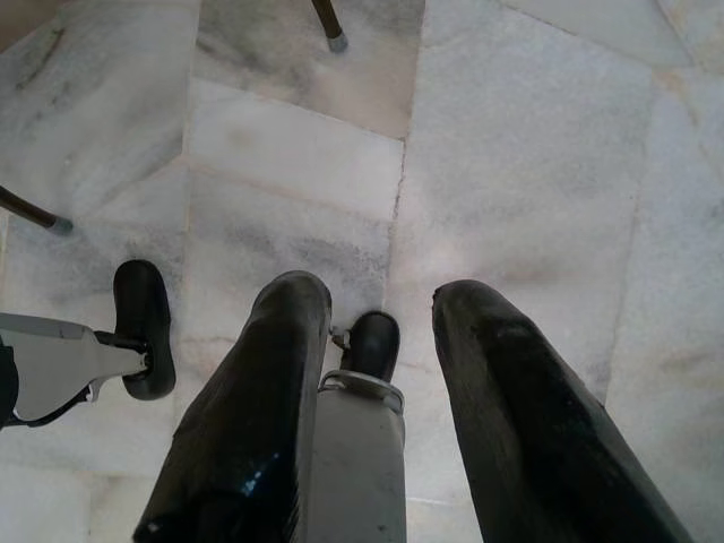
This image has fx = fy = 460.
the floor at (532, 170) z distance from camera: 0.624 m
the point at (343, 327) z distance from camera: 0.637 m
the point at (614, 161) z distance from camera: 0.626 m
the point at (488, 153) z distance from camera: 0.625 m
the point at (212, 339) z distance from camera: 0.648 m
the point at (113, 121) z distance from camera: 0.641 m
